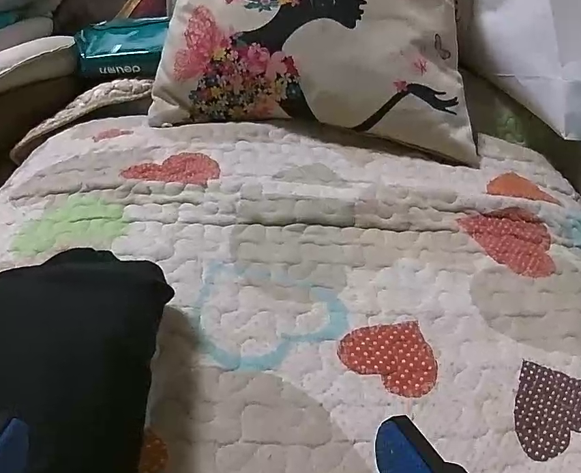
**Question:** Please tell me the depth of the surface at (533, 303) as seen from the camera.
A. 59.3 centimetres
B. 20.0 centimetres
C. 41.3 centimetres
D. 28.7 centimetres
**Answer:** D

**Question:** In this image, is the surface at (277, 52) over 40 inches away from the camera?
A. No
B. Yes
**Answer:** A

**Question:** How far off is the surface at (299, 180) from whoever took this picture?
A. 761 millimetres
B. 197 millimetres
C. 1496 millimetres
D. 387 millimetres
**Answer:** D

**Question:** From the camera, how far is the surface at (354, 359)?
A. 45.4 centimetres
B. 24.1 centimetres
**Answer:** B

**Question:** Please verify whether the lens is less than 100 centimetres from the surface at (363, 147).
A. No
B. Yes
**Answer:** B

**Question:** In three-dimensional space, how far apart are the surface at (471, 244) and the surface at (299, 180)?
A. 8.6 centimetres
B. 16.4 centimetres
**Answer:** B

